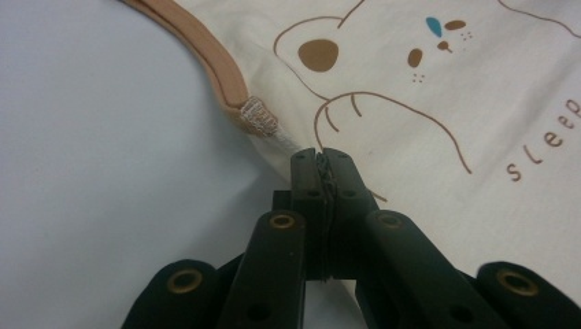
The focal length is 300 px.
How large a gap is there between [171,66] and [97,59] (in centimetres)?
3.8

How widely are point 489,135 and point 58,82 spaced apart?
0.21 m

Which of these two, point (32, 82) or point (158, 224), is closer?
point (158, 224)

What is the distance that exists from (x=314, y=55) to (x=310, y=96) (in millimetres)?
27

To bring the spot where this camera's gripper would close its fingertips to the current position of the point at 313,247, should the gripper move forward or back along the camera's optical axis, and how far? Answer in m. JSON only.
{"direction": "back", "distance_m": 0.034}

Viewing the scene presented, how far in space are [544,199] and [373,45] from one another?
0.11 metres

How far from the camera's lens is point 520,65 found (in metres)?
0.16

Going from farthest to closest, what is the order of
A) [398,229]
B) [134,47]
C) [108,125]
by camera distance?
[134,47] > [108,125] > [398,229]

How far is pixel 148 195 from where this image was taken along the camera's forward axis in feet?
0.39

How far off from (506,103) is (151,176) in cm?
17.0

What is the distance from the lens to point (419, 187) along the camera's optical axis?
12.5 cm

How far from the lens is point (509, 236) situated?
118mm

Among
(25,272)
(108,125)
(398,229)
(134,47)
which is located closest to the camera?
(398,229)

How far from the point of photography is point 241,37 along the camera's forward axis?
0.16 meters

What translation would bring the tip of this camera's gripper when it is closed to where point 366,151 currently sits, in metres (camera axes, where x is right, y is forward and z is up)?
(0.024, 0.018, 0.013)

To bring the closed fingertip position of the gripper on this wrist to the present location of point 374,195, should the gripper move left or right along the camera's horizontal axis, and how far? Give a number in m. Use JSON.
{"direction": "right", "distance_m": 0.025}

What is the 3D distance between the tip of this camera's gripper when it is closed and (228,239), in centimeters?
3.9

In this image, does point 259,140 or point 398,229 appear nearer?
point 398,229

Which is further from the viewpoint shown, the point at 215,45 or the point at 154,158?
the point at 215,45

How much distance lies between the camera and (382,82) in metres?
0.15

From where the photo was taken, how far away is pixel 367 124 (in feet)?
0.45

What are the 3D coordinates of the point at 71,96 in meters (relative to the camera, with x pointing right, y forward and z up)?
(-0.103, 0.139, 0.032)

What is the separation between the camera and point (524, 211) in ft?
0.40

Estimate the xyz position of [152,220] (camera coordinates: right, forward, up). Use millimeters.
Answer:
(-54, 116, -21)

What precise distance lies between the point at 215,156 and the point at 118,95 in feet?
0.19

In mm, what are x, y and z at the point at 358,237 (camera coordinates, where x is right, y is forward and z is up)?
(18, 77, -19)

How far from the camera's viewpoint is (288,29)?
162 mm
